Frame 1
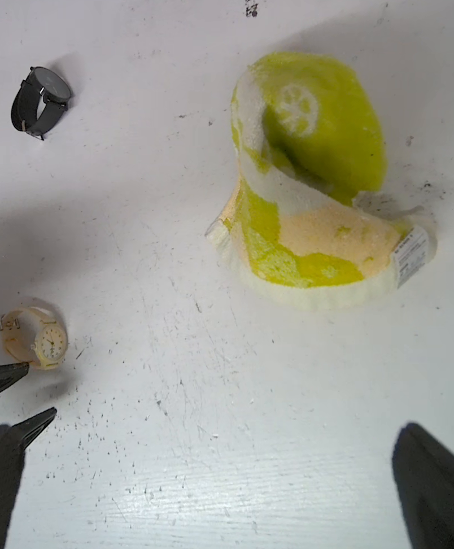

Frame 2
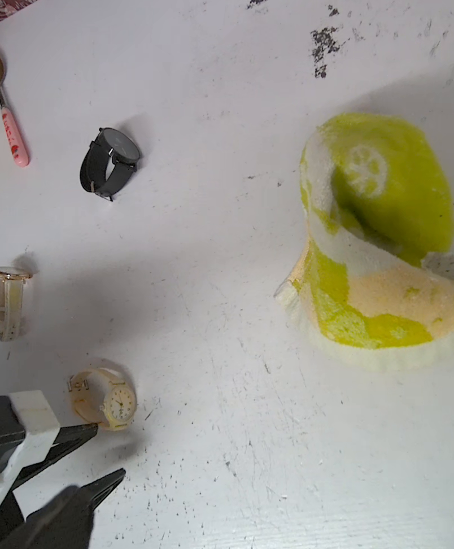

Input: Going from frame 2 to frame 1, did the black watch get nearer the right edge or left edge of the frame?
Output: Left edge
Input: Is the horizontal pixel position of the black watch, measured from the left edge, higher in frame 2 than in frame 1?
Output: Yes
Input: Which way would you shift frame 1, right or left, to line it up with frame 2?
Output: Right
